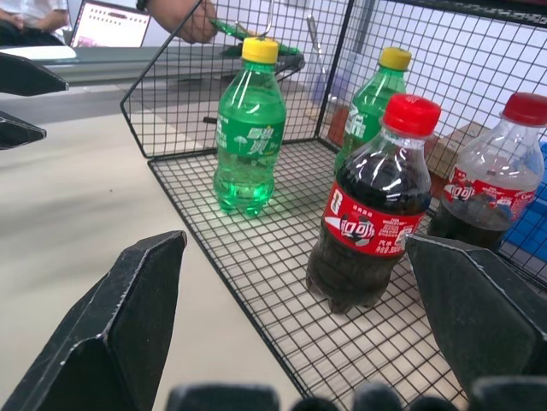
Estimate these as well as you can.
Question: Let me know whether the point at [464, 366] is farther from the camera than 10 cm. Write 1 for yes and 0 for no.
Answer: 0

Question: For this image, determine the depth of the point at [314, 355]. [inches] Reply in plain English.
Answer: Measured from the camera, the point at [314, 355] is 9.5 in away.

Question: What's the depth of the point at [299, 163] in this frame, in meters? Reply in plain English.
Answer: The distance between the lens and the point at [299, 163] is 0.476 m.

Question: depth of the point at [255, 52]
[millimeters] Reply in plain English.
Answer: The point at [255, 52] has a depth from the camera of 285 mm.

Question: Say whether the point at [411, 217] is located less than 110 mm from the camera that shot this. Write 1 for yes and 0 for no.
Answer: 0

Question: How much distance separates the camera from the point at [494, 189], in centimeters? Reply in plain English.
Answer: The distance from the camera to the point at [494, 189] is 26.7 cm.

